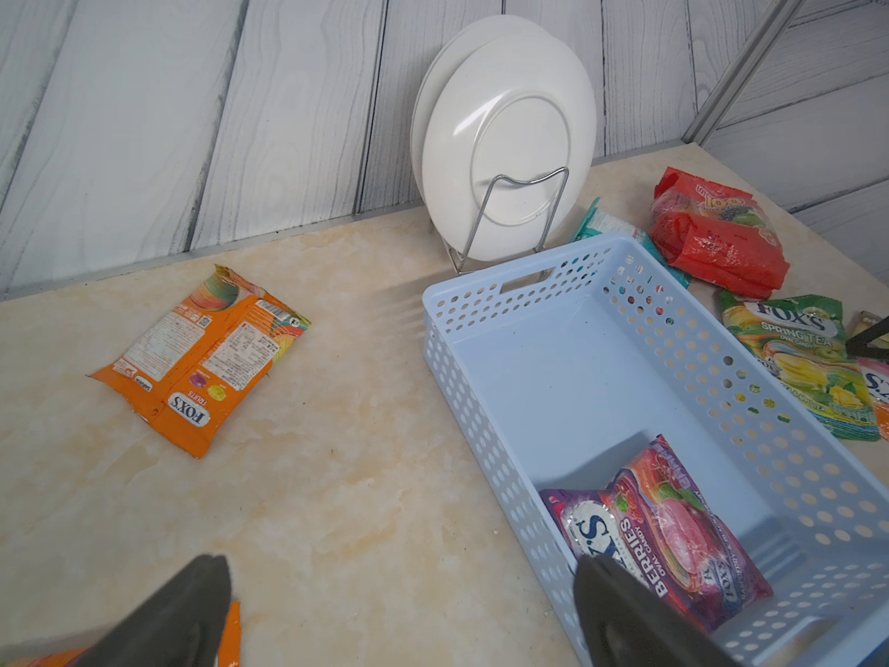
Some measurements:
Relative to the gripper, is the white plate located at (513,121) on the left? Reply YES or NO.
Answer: NO
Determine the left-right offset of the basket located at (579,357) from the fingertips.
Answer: right by 20.6 cm
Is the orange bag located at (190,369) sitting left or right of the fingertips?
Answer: left
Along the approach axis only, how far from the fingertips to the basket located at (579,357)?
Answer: 29.6 cm
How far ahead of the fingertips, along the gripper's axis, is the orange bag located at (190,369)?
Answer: 24.2 cm
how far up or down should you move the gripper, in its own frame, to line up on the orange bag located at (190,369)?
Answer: down by 8.4 cm
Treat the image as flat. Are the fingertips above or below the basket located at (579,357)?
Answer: below
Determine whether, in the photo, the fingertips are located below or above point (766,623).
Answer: above
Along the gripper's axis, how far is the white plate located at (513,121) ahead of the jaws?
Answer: 33.4 cm
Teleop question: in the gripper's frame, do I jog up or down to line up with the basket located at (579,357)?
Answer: down
